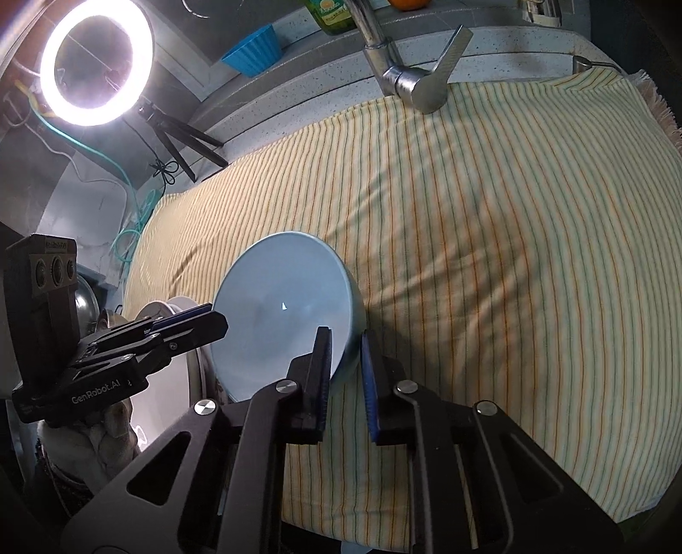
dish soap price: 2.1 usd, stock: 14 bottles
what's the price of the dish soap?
2.1 usd
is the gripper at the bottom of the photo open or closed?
slightly open, around the bowl's rim
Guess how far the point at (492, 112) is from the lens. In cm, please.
18.3
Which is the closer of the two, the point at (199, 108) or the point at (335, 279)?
point at (335, 279)
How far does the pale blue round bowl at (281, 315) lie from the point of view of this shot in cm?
17.4
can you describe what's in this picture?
a black gripper is at the rim of a pale blue bowl on a striped cloth by a sink tap, with another gripper on the left and a lit ring light behind.
